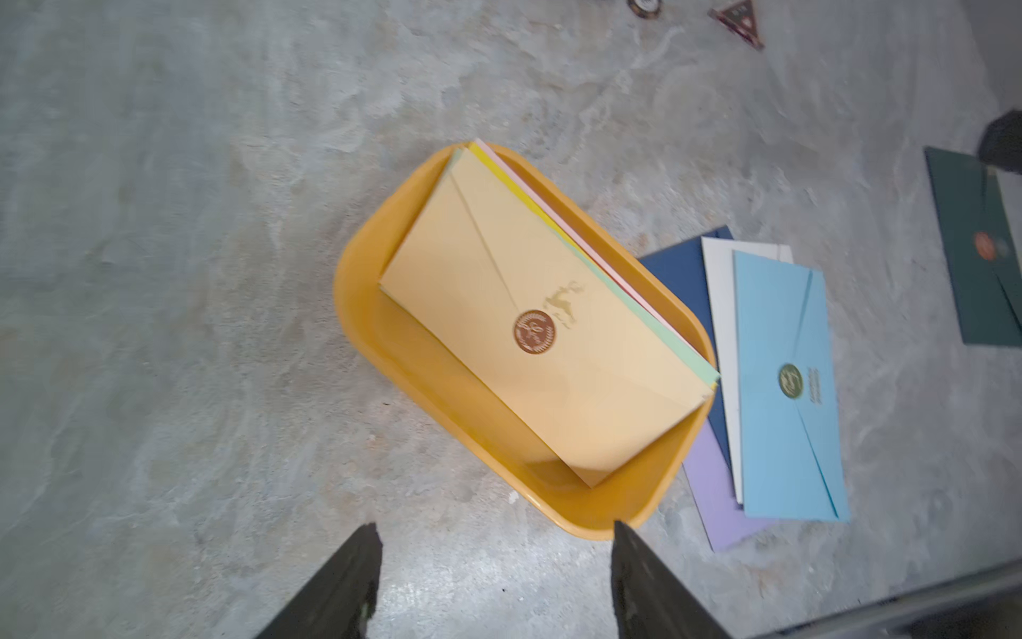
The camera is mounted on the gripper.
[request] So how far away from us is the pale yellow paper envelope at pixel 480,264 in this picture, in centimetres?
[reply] Around 24.4 cm.
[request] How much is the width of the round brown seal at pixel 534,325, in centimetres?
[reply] Around 2.9 cm.
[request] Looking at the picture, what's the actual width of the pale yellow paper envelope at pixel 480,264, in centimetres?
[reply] Around 10.8 cm.
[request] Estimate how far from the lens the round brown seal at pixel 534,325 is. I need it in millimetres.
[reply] Around 248 mm.
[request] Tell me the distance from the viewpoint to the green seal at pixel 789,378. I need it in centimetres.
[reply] Around 33.3 cm.
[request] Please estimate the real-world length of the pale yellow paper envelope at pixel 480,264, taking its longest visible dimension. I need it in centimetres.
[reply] Around 22.2 cm.
